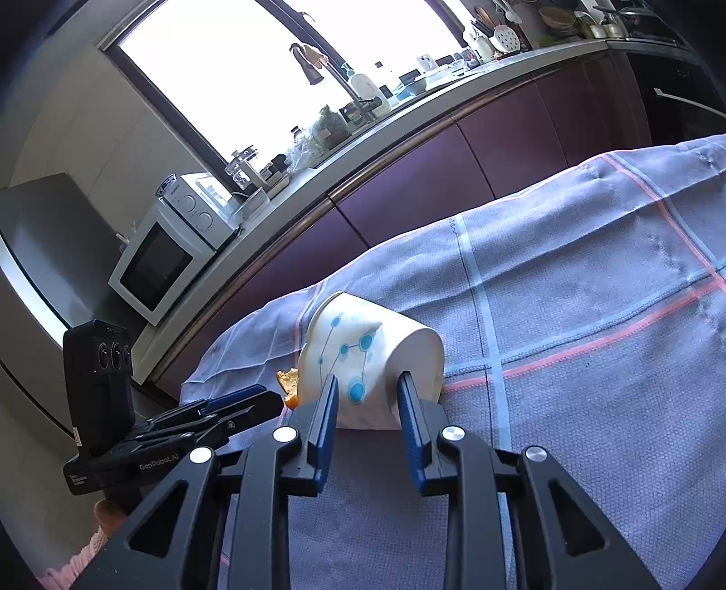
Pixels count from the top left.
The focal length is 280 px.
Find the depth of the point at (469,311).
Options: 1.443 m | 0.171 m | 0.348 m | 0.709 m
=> 0.171 m
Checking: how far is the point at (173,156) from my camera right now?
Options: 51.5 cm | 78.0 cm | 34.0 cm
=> 78.0 cm
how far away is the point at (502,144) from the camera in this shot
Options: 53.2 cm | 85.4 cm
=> 53.2 cm
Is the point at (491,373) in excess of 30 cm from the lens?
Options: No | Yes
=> No
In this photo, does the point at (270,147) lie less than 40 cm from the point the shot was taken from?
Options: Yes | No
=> No
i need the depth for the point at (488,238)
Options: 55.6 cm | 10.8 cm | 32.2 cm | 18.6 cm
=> 18.6 cm
